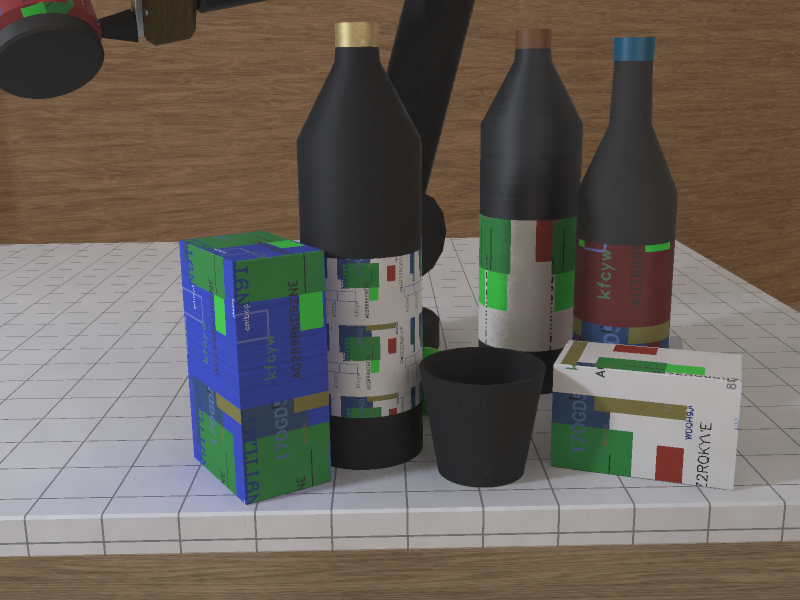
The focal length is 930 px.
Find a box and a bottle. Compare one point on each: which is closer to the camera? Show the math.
Box: at (647, 413), depth ≈ 63.8 cm
Bottle: at (529, 207), depth ≈ 77.9 cm
Compare the depths: 63.8 < 77.9
Answer: box
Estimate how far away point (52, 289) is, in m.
1.23
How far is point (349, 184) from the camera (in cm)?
62.0
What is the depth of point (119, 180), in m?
3.13
